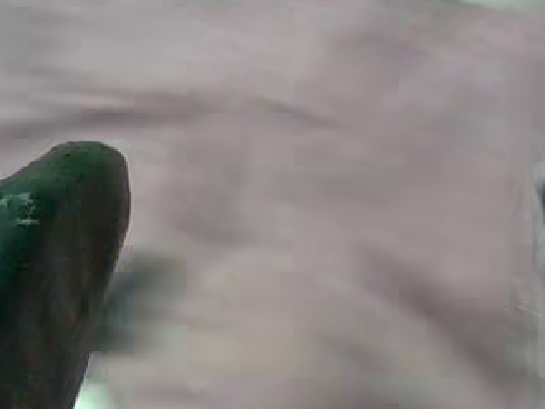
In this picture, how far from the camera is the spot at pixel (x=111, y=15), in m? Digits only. 0.30
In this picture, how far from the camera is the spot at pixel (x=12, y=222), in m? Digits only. 0.07
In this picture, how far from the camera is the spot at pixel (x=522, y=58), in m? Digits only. 0.22
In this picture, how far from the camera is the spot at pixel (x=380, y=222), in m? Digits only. 0.20
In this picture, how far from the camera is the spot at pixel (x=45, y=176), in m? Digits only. 0.08
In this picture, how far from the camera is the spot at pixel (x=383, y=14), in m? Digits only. 0.27
